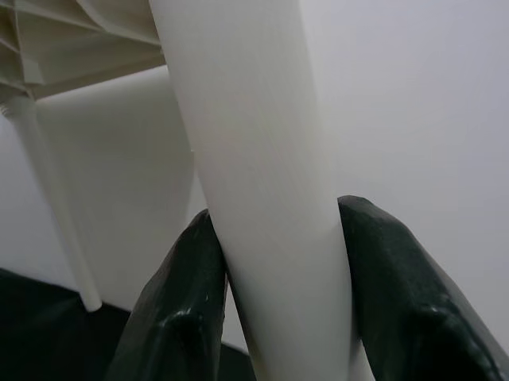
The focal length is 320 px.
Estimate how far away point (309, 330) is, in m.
0.071
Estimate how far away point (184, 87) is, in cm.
6.9
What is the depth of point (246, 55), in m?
0.064
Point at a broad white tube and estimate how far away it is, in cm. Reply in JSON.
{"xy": [237, 59], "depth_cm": 6.4}
